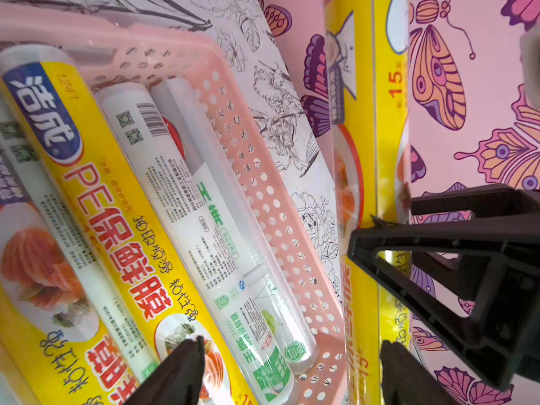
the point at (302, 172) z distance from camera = 44.6 cm.
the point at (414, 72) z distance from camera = 42.6 cm.
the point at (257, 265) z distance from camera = 26.3 cm.
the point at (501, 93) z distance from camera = 36.9 cm.
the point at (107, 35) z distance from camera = 18.5 cm.
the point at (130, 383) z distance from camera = 14.8 cm.
